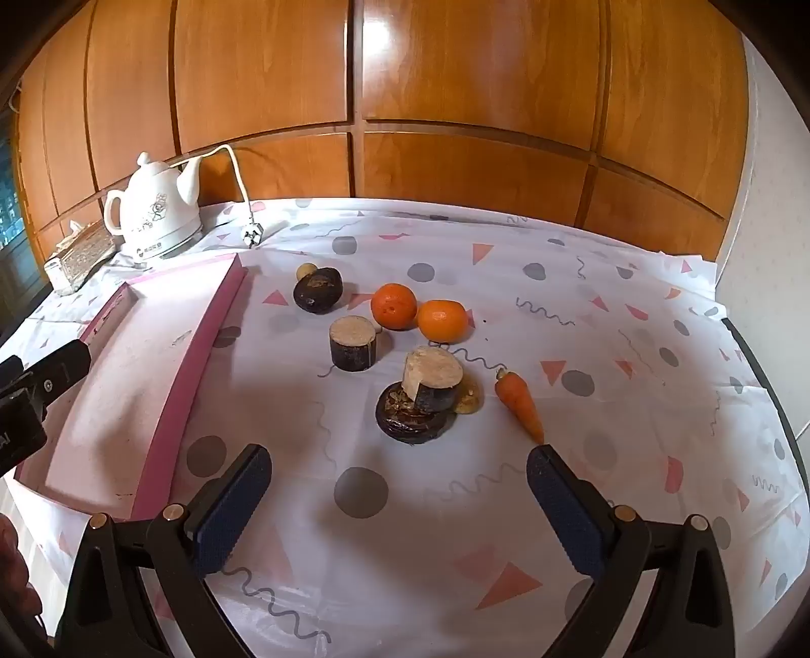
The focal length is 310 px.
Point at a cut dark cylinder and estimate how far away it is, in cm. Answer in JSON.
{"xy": [353, 336], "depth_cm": 22.4}
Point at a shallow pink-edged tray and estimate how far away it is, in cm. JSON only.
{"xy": [175, 321], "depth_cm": 26.6}
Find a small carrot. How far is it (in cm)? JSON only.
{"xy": [510, 387], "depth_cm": 20.5}
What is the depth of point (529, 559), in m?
0.129
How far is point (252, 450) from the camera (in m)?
0.094
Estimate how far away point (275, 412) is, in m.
0.198
